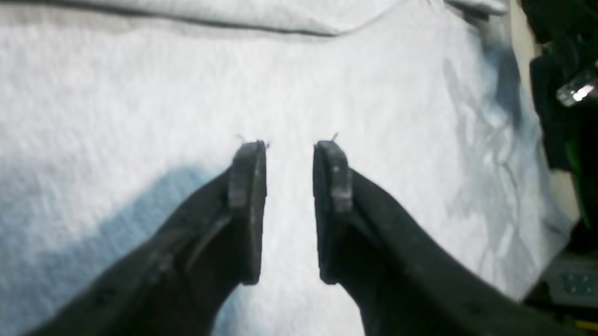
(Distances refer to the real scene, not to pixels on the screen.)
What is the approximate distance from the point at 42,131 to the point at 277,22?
0.445 ft

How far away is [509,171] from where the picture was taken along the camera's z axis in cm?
37.1

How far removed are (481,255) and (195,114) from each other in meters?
0.274

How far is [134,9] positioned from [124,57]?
2.5 cm

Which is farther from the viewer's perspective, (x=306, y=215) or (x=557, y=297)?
(x=557, y=297)

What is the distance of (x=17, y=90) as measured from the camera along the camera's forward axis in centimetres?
11.9

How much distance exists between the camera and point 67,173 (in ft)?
0.400

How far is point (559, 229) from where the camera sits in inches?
17.33

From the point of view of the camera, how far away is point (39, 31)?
127 millimetres

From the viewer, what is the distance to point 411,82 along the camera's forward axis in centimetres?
28.3

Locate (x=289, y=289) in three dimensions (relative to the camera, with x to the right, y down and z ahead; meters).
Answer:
(-0.005, 0.063, 0.168)

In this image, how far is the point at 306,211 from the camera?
186 mm

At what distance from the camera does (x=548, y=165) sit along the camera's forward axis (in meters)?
0.461

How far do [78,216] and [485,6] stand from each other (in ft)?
1.445

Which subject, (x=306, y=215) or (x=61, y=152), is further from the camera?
(x=306, y=215)

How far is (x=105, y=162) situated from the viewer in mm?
130

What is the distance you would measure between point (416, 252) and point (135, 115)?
12.7 centimetres

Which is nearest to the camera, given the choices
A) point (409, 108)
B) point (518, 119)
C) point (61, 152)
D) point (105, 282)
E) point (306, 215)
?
point (105, 282)

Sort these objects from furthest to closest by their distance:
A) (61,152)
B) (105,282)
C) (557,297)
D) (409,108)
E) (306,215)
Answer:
(557,297), (409,108), (306,215), (61,152), (105,282)

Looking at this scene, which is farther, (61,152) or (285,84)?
(285,84)

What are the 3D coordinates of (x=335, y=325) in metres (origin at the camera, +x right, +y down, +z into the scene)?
(0.020, 0.088, 0.180)

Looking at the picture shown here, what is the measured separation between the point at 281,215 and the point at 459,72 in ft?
0.884

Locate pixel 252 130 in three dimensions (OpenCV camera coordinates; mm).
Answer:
(-25, -20, 177)
